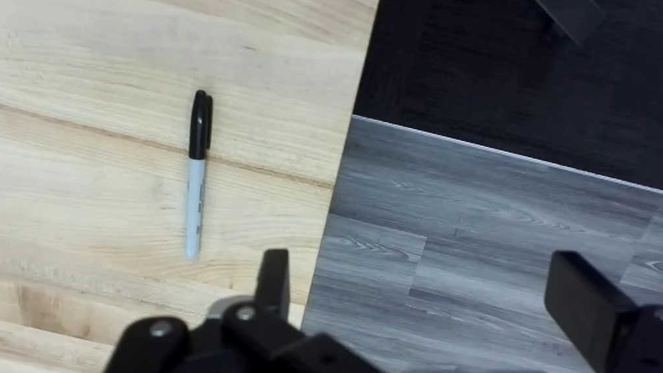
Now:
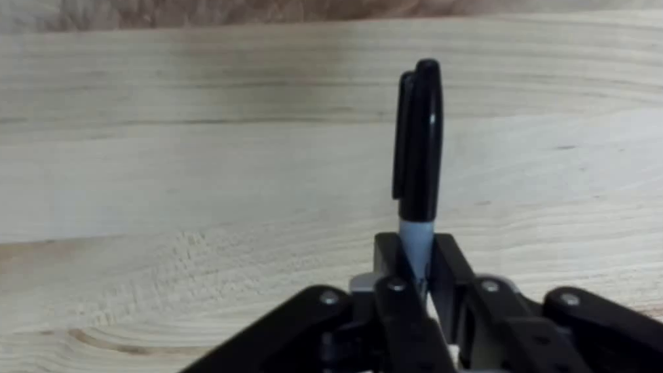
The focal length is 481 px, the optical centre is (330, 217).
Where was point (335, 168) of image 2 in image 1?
[101, 16]
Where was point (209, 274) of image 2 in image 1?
[18, 61]
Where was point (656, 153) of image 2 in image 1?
[309, 71]
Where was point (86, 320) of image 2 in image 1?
out of view
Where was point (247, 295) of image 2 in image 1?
[39, 82]
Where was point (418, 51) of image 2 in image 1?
out of view
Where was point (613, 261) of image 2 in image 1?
[273, 135]
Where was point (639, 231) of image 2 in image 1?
[292, 120]
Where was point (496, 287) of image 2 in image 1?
on the gripper
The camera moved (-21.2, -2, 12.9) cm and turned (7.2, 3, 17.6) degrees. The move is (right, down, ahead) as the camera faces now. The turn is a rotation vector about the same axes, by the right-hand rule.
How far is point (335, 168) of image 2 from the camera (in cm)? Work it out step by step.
Same point in image 1: (101, 16)
Lens distortion: small
With the camera's turn undone = (101, 16) rotated by (-7.2, -3, -17.6) degrees = (37, 159)
Disparity in x = 37 − 335 = -298 px
Pixels from centre = 37 − 330 = -293 px
Depth = (focal length × move right − pixels from centre × move ahead) ÷ disparity = (481 × (-21.2) − (-293) × 12.9) ÷ (-298) = (-10197.2 − (-3779.7)) ÷ (-298) = -6417.5 ÷ (-298) = 21.5 cm
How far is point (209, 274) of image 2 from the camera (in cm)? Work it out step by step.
Same point in image 1: (18, 61)
Lens distortion: small
With the camera's turn undone = (18, 61) rotated by (-7.2, -3, -17.6) degrees = (-36, 226)
Disparity in x = -36 − 209 = -245 px
Pixels from centre = -36 − 330 = -366 px
Depth = (focal length × move right − pixels from centre × move ahead) ÷ disparity = (481 × (-21.2) − (-366) × 12.9) ÷ (-245) = (-10197.2 − (-4721.4)) ÷ (-245) = -5475.8 ÷ (-245) = 22.4 cm
